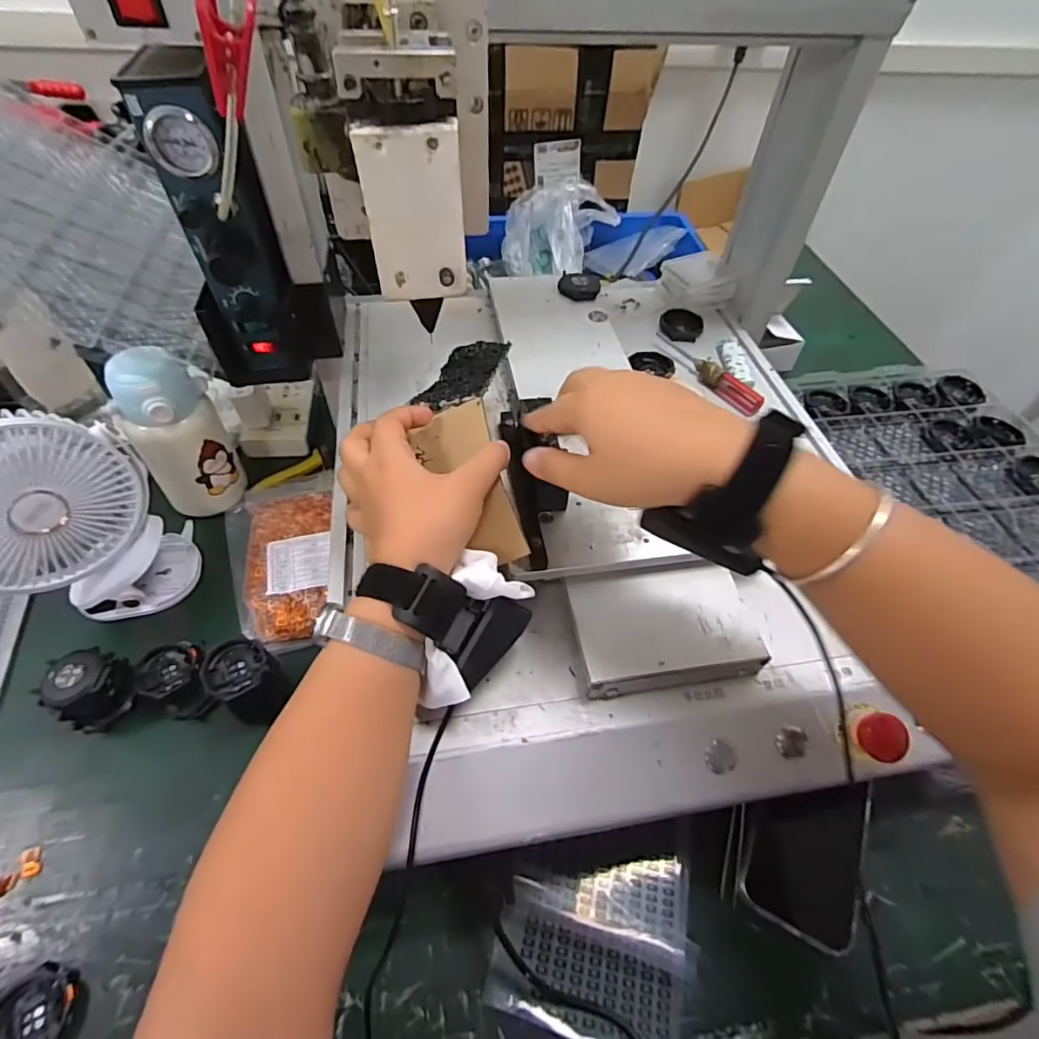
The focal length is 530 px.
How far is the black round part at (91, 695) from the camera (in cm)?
45.1
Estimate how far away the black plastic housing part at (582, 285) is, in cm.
61.0
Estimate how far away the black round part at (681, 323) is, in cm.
60.7
